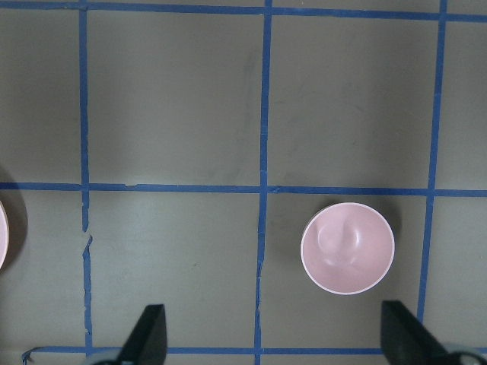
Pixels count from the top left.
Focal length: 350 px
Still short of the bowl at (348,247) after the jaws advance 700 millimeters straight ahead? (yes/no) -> no
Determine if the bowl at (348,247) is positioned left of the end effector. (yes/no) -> no
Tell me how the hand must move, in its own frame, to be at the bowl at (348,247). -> 130 millimeters to the right, 67 millimeters down, 332 millimeters forward
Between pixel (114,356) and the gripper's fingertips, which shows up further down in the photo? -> pixel (114,356)
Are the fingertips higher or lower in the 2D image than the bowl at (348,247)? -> lower
